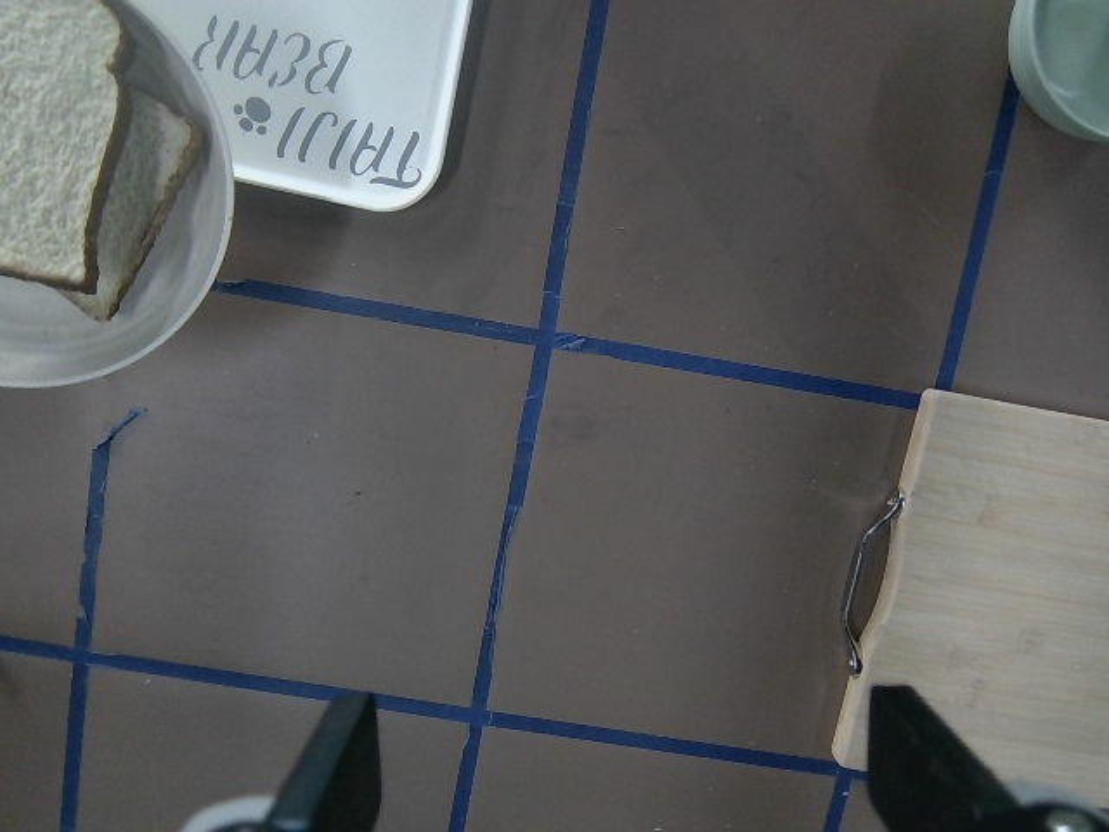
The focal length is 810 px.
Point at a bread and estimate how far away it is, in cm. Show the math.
Pixel: (160, 139)
Edge pixels: (98, 317), (168, 110)
Size in the image = √((168 − 98)² + (317 − 110)²) = 219 px
Physical size ≈ 9.5 cm
Distance from the camera = focal length × physical size / size in the image = 810 × 9.5 / 219 = 35.1 cm
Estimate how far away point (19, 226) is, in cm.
31.8
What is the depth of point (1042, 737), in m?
0.50
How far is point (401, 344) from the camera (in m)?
0.47
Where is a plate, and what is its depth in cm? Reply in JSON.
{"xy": [52, 345], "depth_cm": 37.2}
